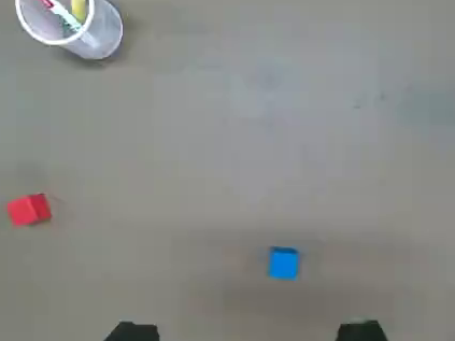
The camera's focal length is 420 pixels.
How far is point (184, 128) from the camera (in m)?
0.577
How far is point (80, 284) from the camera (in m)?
0.605
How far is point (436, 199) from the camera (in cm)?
58.4
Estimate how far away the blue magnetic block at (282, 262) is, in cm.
57.9
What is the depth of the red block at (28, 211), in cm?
57.0
